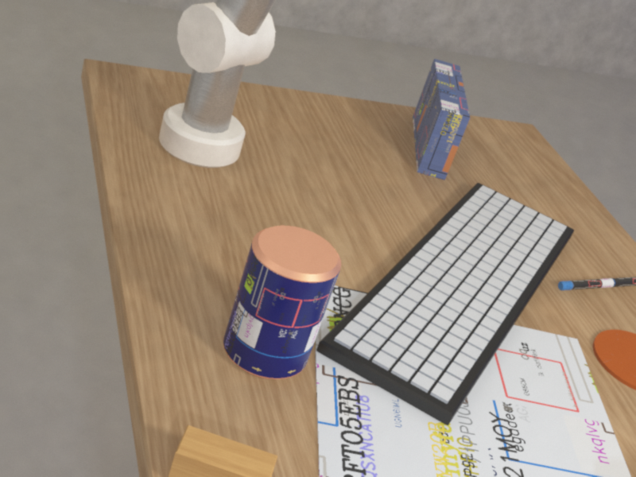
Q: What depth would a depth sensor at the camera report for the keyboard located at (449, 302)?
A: I'd say 950 mm.
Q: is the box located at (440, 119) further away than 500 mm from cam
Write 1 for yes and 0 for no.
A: 1
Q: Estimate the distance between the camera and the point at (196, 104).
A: It's roughly 1053 mm from the lens.
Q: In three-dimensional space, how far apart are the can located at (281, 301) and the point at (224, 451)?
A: Approximately 131 mm.
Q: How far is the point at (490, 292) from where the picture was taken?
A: Roughly 987 mm from the viewpoint.
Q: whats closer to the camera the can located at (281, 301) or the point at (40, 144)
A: That would be the can located at (281, 301).
